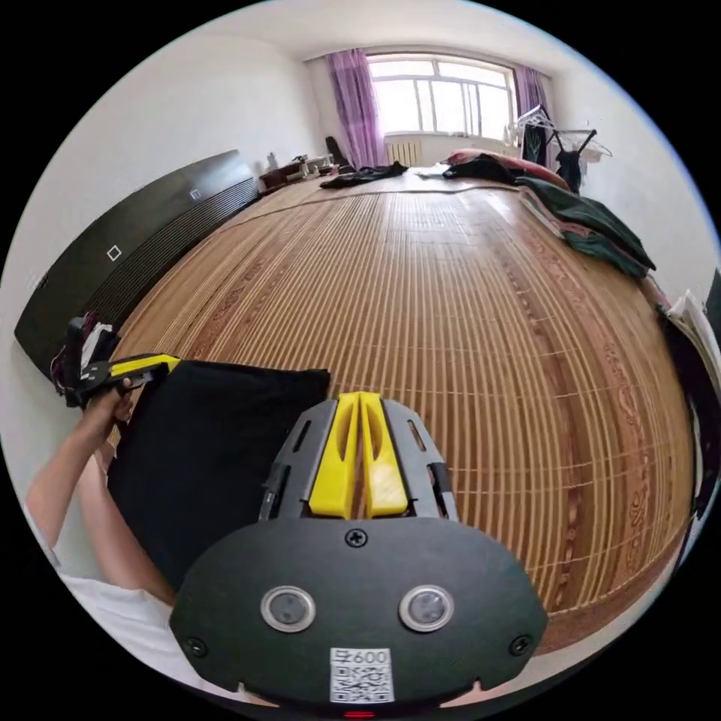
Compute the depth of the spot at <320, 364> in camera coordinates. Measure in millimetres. approx. 308mm
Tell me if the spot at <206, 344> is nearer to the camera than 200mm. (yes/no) no
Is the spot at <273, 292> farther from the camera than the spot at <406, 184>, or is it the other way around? the spot at <406, 184>
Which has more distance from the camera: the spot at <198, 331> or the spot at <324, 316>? the spot at <198, 331>
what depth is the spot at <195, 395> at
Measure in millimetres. approx. 292mm
